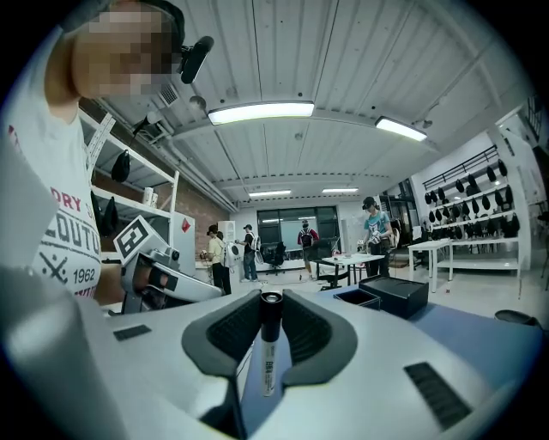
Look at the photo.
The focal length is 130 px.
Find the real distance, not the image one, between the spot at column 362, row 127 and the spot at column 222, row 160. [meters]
The direct distance between the spot at column 362, row 127 and the spot at column 222, row 160 works out to 2.6 m.
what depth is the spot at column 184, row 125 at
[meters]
The distance from the camera to the spot at column 184, row 125 is 1.4 m.
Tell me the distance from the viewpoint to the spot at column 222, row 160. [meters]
The range from the camera to the spot at column 222, row 160 is 2.4 m.
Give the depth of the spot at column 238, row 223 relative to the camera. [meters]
The camera's distance to the spot at column 238, row 223 comes out to 4.3 m.
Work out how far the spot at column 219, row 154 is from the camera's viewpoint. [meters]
From the lens, the spot at column 219, row 154 is about 2.2 m away.
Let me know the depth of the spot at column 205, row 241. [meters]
The z-distance from the camera to the spot at column 205, row 241 is 2.9 m.
